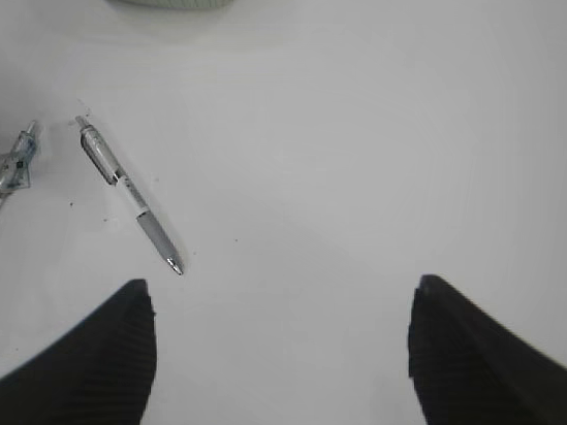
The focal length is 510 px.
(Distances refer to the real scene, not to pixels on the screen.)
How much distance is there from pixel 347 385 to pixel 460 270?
4.98 inches

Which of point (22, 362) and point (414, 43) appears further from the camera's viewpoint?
point (414, 43)

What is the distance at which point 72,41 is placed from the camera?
1.352 feet

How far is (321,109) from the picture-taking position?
1.365 ft

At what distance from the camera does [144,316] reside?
0.110 meters

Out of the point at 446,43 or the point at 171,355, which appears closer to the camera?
the point at 171,355

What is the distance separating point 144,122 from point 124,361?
336 mm

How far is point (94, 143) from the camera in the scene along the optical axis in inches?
15.64

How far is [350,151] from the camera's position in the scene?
414mm

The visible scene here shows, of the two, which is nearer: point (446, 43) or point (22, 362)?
point (22, 362)

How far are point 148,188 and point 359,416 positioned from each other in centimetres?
24.1

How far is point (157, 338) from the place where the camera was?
395mm

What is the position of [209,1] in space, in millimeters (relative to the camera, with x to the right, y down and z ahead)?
(-59, -167, 394)

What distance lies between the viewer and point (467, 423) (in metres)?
0.092

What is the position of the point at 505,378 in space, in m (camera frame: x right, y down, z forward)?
(0.033, 0.025, 0.078)

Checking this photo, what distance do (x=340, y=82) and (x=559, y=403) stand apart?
1.226 feet

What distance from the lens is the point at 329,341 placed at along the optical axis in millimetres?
400

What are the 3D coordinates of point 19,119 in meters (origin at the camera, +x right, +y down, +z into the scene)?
(-0.211, -0.075, 0.404)

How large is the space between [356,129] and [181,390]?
246 millimetres

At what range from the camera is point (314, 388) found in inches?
15.62

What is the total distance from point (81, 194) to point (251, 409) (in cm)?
21.2
